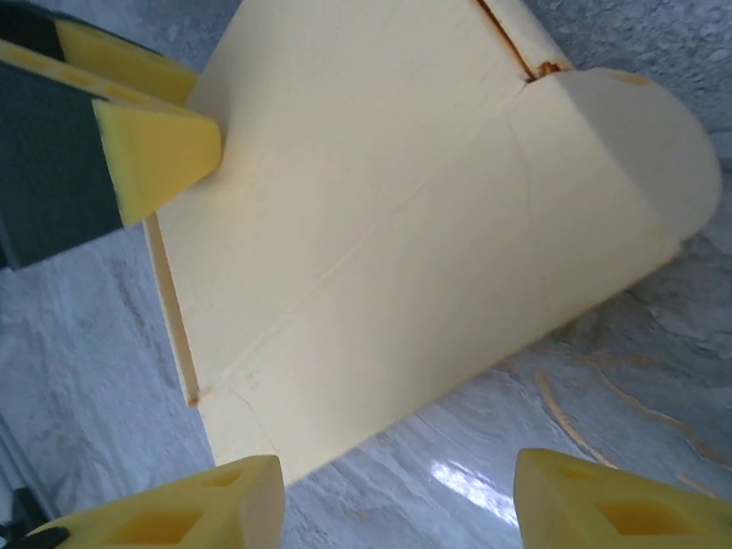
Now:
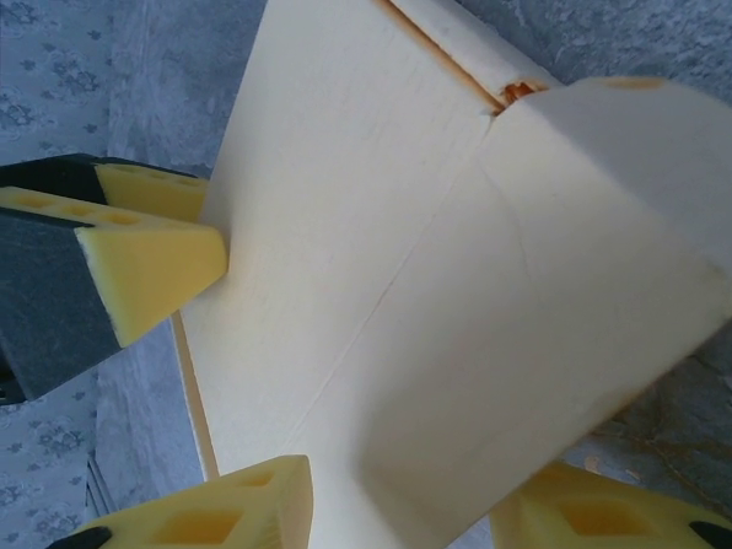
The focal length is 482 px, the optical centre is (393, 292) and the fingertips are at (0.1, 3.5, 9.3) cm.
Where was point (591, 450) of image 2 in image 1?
[541, 365]
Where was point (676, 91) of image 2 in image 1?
[657, 90]
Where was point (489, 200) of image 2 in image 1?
[509, 149]
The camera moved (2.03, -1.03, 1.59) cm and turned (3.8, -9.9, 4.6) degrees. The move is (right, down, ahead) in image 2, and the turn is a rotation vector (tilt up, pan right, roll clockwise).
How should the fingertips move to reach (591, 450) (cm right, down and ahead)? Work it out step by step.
Same point in image 1: (541, 365)
Lens distortion: small
Corrected for the turn = (541, 365) rotated by (-3.8, 9.9, -4.6) degrees = (648, 388)
Disparity in y = 388 - 450 = -62 px
Pixels from centre = 388 - 292 = 96 px
Depth = (focal length · move down - pixels from centre · move ahead) / disparity = (482 · (-1.03) - 96 · 1.59) / (-62) = (-496.46 - 152.64) / (-62) = -649.1 / (-62) = 10.5 cm
Right of the camera = (x - centre x) · depth / focal length = (591 - 393) · 10.5 / 482 = 4.3 cm
Down from the camera = (y - centre y) · depth / focal length = (450 - 292) · 10.5 / 482 = 3.4 cm
Offset = (right, down, depth) - fingertips = (4.3, 3.4, 10.5) - (0.1, 3.5, 9.3) = (4.2, -0.1, 1.2) cm
Would closing now pinch that exact spot? maybe
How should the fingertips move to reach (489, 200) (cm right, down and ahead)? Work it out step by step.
Same point in image 1: (509, 149)
Lens distortion: small
Corrected for the turn = (509, 149) rotated by (-3.8, 9.9, -4.6) degrees = (587, 164)
Disparity in x = 587 - 489 = 98 px
Pixels from centre = 587 - 393 = 194 px
Depth = (focal length · move right - pixels from centre · move ahead) / disparity = (482 · 2.03 - 194 · 1.59) / 98 = (978.46 - 308.46) / 98 = 670 / 98 = 6.8 cm
Right of the camera = (x - centre x) · depth / focal length = (489 - 393) · 6.8 / 482 = 1.4 cm
Down from the camera = (y - centre y) · depth / focal length = (200 - 292) · 6.8 / 482 = -1.3 cm
Offset = (right, down, depth) - fingertips = (1.4, -1.3, 6.8) - (0.1, 3.5, 9.3) = (1.3, -4.8, -2.5) cm
Would closing now pinch that exact spot? no
